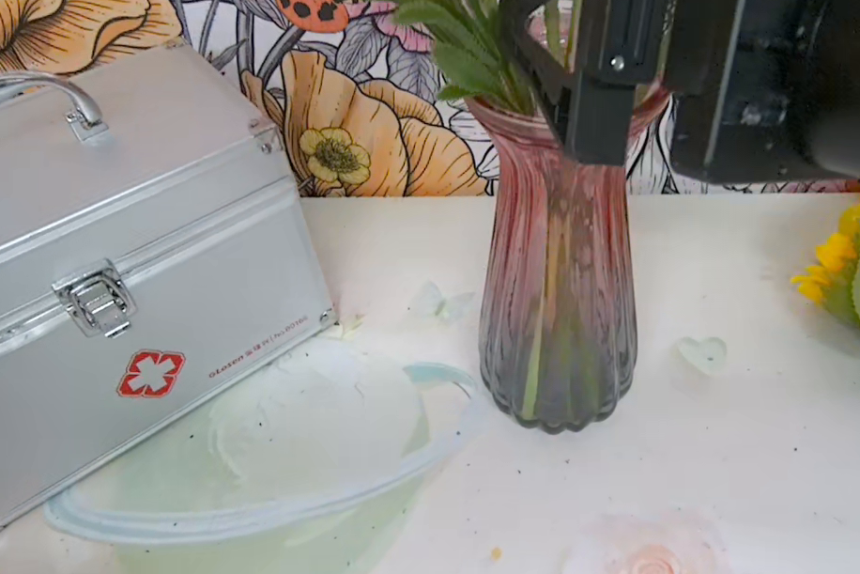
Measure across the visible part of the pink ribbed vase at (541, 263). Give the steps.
Physical span ≈ 7.8 cm
Endpoints: (488, 267), (630, 259)
Span in pixels = √((630 − 488)² + (267 − 259)²) = 142 px
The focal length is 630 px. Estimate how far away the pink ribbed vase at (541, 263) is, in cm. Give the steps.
Depth = focal length × physical span / span in pixels = 630 × 7.8 / 142 = 34.6 cm
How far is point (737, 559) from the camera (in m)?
0.349
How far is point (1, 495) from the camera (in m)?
0.366
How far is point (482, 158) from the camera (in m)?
0.557
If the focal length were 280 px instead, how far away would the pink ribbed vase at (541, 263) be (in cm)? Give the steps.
Depth = focal length × physical span / span in pixels = 280 × 7.8 / 142 = 15.4 cm
